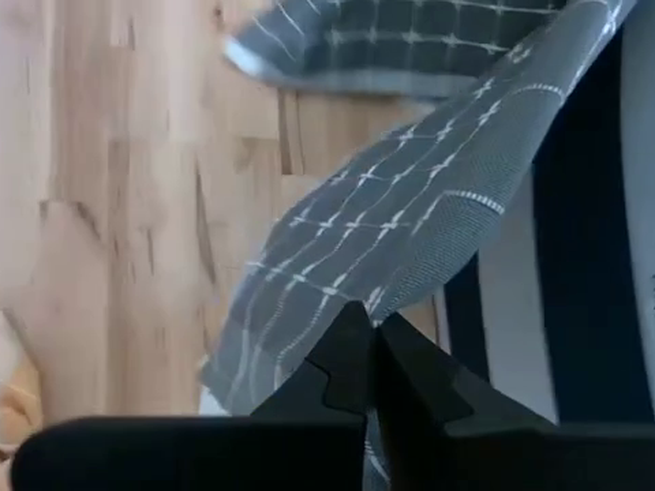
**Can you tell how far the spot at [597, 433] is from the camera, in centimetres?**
3.5 cm

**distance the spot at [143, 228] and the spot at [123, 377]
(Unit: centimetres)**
10.2 cm

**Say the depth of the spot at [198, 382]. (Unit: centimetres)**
30.9 cm

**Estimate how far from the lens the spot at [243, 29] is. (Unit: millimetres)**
358 mm

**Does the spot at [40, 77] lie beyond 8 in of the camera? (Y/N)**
Y

